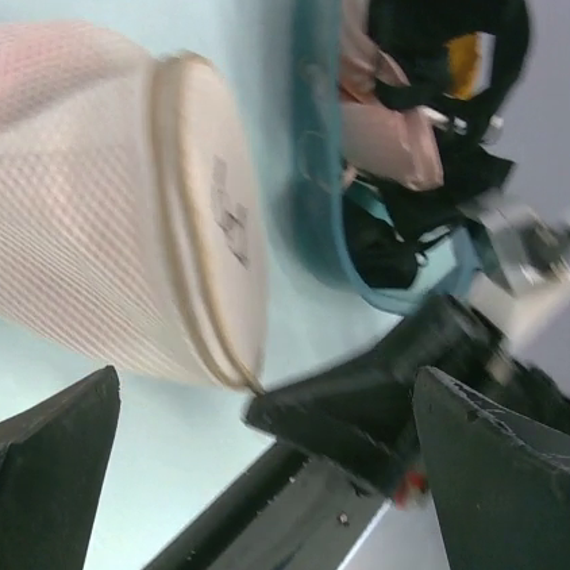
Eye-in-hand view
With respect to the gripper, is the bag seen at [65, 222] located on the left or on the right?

left

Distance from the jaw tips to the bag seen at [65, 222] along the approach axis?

3.5in

